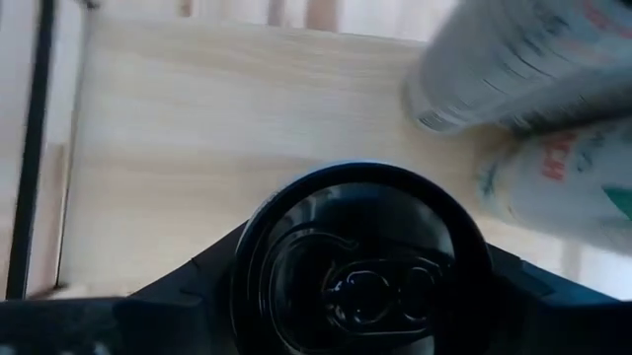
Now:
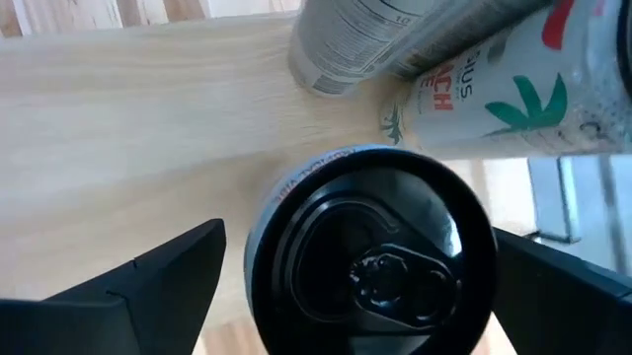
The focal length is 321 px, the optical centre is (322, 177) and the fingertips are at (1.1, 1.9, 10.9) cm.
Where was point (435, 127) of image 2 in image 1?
[537, 193]
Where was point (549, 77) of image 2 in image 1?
out of view
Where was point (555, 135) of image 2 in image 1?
out of view
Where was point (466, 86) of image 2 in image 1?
[586, 160]
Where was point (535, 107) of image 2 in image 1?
out of view
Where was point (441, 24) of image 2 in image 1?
[577, 90]
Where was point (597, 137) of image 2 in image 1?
out of view
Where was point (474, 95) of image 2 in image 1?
[593, 172]
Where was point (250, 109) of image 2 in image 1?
[351, 122]
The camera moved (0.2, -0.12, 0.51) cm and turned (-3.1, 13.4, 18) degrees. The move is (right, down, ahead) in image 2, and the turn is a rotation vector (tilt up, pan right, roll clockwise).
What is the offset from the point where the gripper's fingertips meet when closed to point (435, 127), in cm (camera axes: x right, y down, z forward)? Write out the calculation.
Match in image 1: (537, 193)
Lens distortion: small
With the camera's turn undone = (537, 193) rotated by (3.1, -13.4, -18) degrees = (436, 126)
Parallax in x = 436 - 435 = 1 px, too small to triangulate
Depth by eye: about 16.4 cm
Right of the camera = (x - centre x) * depth / focal length = (435 - 322) * 16.4 / 321 = 5.8 cm
Down from the camera = (y - centre y) * depth / focal length = (127 - 177) * 16.4 / 321 = -2.6 cm
From the fingertips = (right, down, depth) - fingertips = (5.8, -2.6, 16.4) - (1.1, 1.9, 10.9) = (4.7, -4.5, 5.5) cm
Between the fingers? no
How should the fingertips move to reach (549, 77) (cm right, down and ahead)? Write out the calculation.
Match in image 1: out of view, so can't triangulate
Depth by eye: about 9.7 cm
Right of the camera = (x - centre x) * depth / focal length = (549 - 322) * 9.7 / 321 = 6.9 cm
Down from the camera = (y - centre y) * depth / focal length = (77 - 177) * 9.7 / 321 = -3.0 cm
From the fingertips = (right, down, depth) - fingertips = (6.9, -3.0, 9.7) - (1.1, 1.9, 10.9) = (5.8, -4.9, -1.2) cm
Between the fingers? no
